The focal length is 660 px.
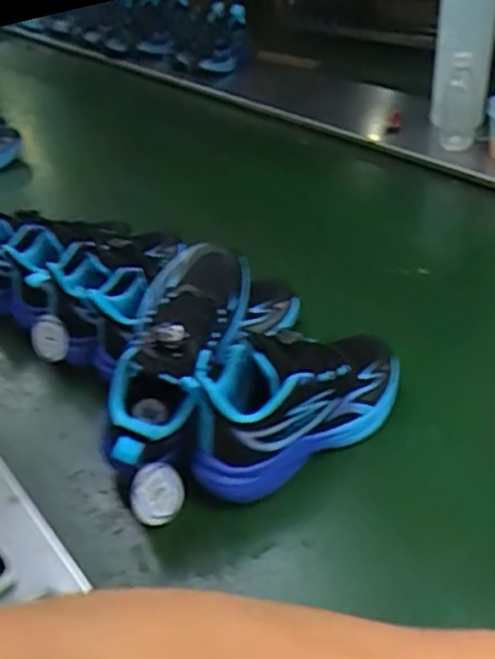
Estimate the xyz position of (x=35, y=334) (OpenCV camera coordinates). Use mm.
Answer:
(-231, 6, 729)

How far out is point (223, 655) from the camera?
21.5cm

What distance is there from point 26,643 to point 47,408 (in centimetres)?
49.7

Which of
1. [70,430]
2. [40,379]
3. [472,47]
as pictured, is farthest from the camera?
[472,47]

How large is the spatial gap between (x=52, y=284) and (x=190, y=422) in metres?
0.259

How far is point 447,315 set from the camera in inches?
45.60

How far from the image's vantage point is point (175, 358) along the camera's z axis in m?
0.531

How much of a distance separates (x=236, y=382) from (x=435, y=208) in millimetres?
748

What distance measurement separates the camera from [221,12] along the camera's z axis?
68.84 inches

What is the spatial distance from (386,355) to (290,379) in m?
0.145

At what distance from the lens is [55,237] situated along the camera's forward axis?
793mm

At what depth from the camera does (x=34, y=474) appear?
62.7cm

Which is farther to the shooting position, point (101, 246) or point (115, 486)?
point (101, 246)

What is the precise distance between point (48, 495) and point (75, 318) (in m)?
0.191

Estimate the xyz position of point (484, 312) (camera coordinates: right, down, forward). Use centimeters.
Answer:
(40.2, -2.8, 110.2)

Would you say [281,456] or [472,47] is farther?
[472,47]

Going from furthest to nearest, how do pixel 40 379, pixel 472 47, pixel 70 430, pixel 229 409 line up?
pixel 472 47 > pixel 40 379 > pixel 70 430 > pixel 229 409

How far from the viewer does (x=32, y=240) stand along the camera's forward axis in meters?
0.802

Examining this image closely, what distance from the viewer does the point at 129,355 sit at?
0.536 m

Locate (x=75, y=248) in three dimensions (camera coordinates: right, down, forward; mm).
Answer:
(-198, -93, 770)

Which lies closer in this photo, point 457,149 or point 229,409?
point 229,409

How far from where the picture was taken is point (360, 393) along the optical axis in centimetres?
59.8

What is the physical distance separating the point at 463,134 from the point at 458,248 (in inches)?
7.61
